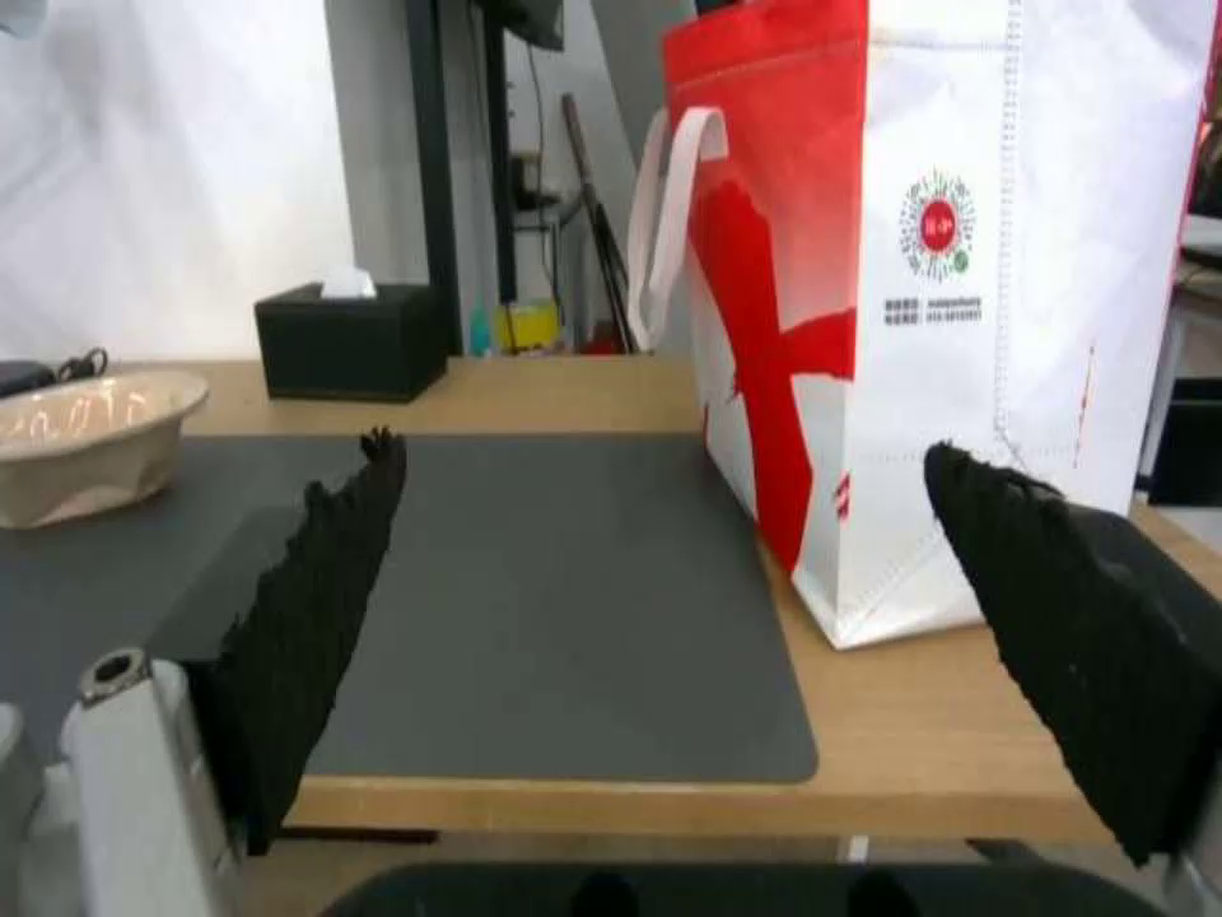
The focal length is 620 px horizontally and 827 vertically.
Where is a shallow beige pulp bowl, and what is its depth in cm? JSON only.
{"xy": [87, 447], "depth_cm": 49.5}
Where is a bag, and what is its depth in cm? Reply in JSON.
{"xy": [923, 199], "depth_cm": 34.2}
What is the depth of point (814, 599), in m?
0.407
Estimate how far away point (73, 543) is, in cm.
52.3
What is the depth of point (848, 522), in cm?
38.0
